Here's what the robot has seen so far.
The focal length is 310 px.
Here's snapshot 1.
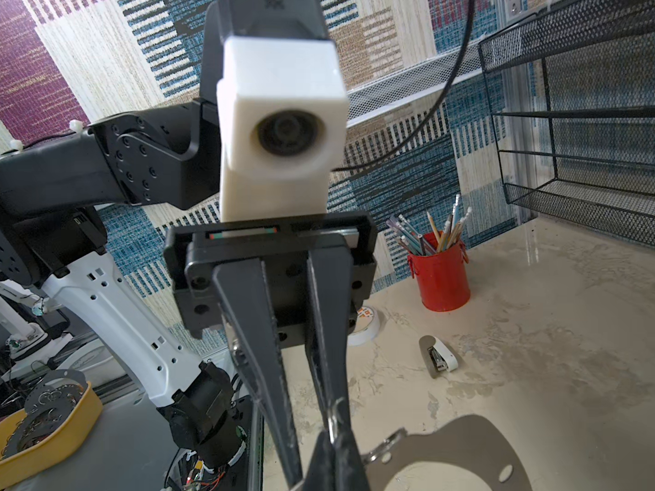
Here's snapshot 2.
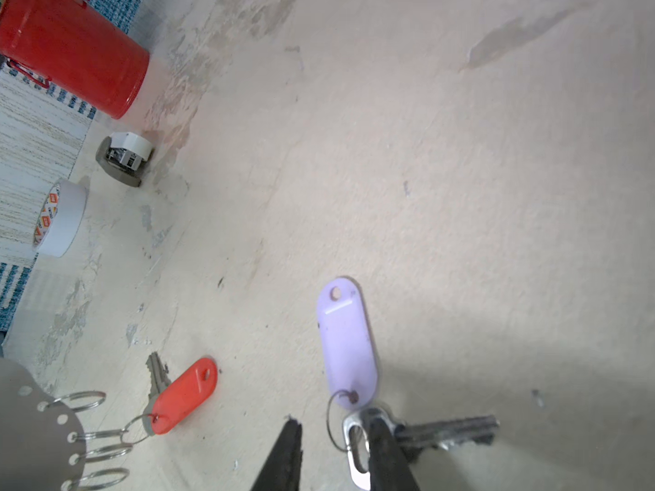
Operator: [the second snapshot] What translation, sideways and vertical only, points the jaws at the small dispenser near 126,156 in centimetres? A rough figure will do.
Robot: Left: 19 cm / up: 5 cm.
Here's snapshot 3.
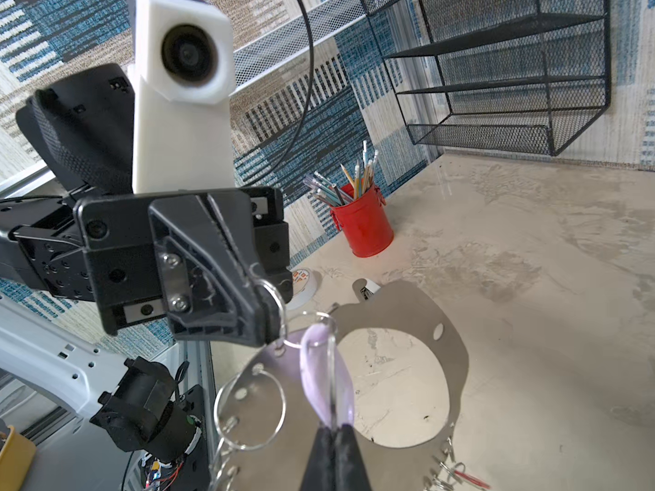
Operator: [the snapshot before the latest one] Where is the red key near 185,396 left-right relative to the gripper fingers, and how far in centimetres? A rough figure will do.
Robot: Left: 8 cm.
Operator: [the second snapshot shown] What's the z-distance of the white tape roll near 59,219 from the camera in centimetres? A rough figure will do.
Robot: 36 cm.
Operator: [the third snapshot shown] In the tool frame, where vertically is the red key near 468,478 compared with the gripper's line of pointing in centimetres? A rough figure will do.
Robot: Down: 20 cm.
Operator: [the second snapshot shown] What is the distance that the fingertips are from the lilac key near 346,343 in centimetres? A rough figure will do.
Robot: 4 cm.
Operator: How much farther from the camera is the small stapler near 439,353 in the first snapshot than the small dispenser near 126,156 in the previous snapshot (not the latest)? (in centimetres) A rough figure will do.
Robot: 19 cm.
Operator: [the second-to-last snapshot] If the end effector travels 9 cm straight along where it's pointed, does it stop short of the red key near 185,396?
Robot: No.
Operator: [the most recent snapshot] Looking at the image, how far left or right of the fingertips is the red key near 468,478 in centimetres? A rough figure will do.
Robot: Right: 12 cm.
